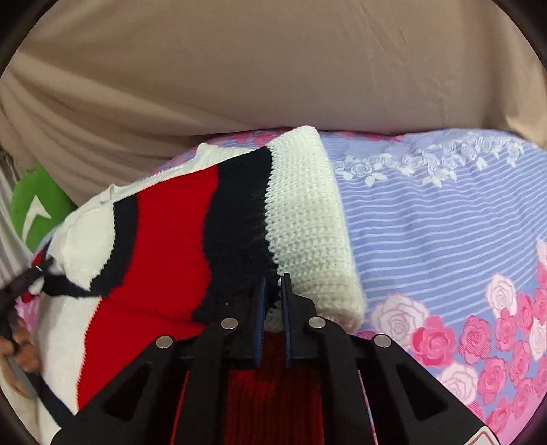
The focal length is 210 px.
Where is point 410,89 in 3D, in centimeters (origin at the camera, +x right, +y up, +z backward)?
(20.6, 20.8, -20.6)

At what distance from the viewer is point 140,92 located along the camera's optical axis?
24.2cm

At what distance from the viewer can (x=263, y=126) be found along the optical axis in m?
0.307

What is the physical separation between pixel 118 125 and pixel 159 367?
17.49 inches

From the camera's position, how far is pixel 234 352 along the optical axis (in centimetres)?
6.4

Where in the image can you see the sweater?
(144, 308)

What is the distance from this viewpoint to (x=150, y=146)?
0.357 m

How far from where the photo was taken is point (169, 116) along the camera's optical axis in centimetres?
29.3

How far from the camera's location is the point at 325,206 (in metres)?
0.130

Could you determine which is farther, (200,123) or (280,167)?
(200,123)

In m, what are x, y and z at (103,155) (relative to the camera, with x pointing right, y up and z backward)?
(-0.384, 0.171, -0.345)

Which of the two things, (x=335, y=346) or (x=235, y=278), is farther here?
(x=235, y=278)

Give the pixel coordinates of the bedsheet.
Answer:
(444, 223)

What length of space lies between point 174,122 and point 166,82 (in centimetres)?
8.1

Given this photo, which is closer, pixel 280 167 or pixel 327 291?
pixel 327 291

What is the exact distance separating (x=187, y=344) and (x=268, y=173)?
13.7 centimetres

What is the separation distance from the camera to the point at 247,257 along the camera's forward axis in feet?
0.436

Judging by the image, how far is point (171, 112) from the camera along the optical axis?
0.939ft

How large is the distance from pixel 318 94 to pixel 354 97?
0.172 ft
